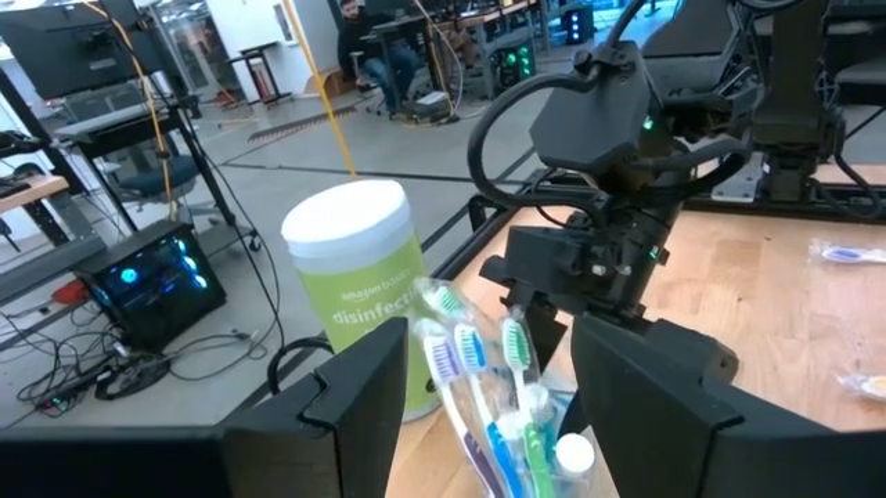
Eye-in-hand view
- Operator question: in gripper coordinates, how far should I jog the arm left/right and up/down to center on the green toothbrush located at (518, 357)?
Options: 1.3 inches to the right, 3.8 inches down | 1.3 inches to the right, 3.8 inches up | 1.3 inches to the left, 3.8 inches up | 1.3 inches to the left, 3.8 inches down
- 1.3 inches to the right, 3.8 inches down
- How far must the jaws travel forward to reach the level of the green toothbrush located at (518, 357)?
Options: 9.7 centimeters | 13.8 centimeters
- 13.8 centimeters
